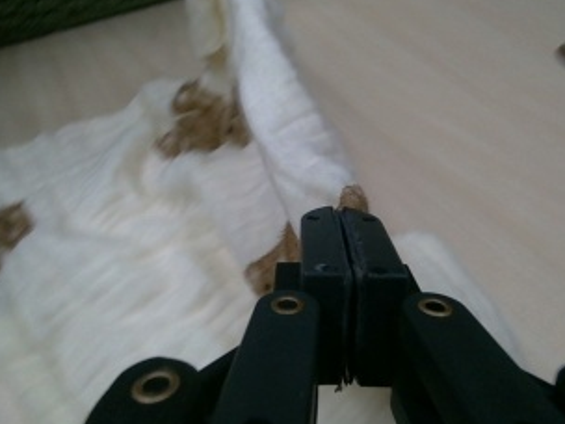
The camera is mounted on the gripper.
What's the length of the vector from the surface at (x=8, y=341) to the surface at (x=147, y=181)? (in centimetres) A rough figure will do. 10
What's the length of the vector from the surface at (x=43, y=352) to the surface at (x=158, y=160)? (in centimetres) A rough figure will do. 11
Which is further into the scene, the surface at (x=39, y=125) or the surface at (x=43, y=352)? surface at (x=39, y=125)
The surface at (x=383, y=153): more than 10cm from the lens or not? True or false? true
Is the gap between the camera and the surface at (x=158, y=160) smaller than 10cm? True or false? false
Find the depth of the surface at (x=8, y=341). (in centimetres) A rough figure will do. 18
